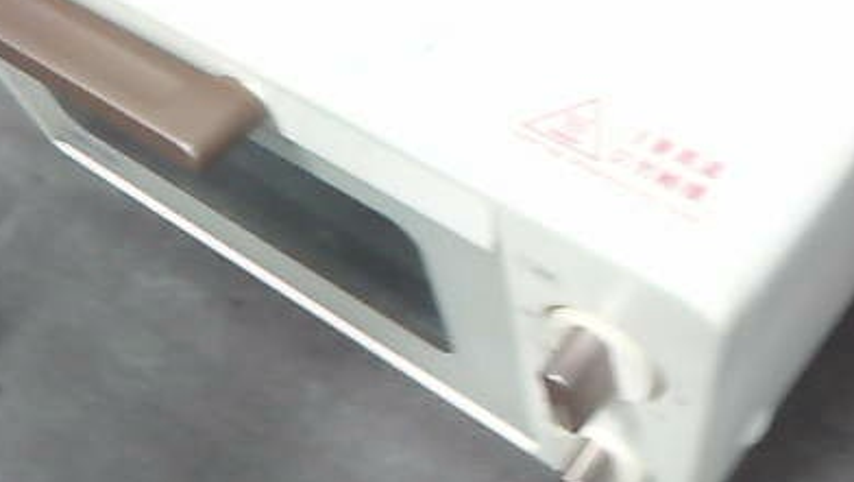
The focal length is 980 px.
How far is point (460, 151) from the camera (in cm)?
24.0
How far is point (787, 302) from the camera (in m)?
0.25
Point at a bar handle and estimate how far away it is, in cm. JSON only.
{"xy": [188, 114], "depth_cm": 26.8}
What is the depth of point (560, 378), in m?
0.25
